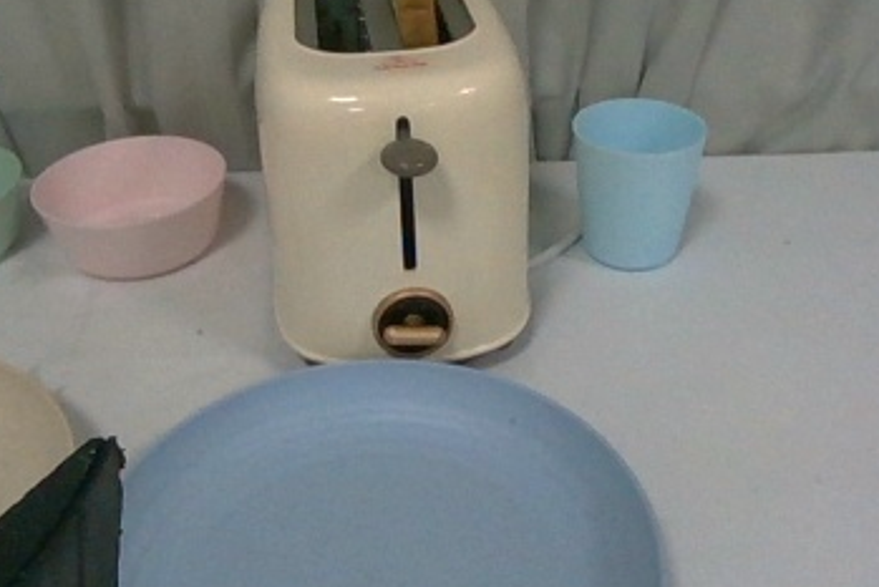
Input: What is the length of the toaster at (394,144) at its widest or tallest, whichever is longer? Roughly is fine. Tell me briefly.
Output: It's 184 mm long.
Input: Is the toaster at (394,144) more than 90 mm in width? (yes/no)
Output: yes
Input: What's the camera depth reading for the toaster at (394,144)? Roughly is fine. Tell me briefly.
Output: That's 434 mm.
